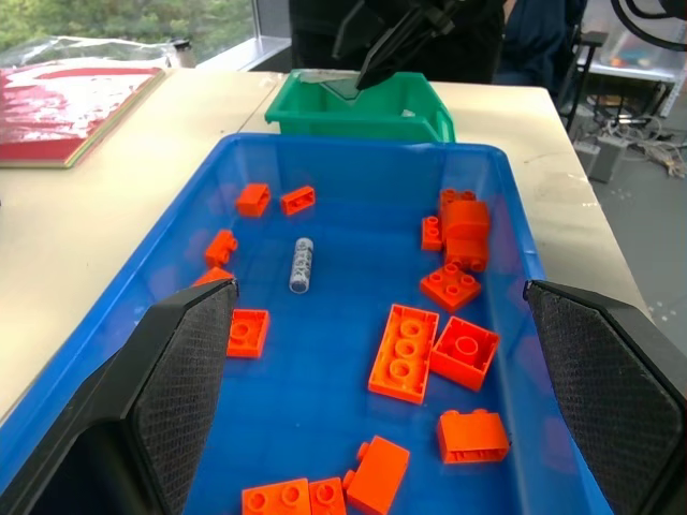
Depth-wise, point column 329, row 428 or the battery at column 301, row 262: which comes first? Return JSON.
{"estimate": "point column 329, row 428"}
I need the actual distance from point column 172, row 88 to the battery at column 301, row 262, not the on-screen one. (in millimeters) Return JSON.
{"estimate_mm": 495}
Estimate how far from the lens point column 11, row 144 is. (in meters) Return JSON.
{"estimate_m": 0.467}
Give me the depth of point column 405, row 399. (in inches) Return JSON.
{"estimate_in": 9.2}
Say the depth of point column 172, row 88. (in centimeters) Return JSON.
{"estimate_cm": 64.5}
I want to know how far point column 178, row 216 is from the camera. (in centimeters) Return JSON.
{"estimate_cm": 27.7}
